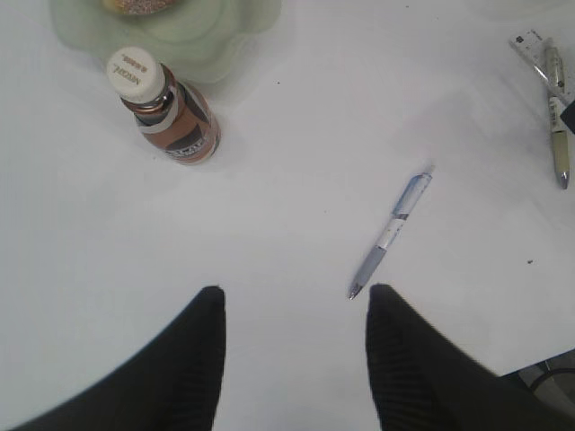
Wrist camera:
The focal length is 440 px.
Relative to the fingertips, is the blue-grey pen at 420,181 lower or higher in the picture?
higher

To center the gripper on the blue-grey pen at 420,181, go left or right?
right

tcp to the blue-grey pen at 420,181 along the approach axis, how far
29.7 centimetres

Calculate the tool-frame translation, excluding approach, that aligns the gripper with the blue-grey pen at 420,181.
12.0 centimetres right, 6.0 centimetres down

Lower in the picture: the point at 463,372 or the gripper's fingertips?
the point at 463,372

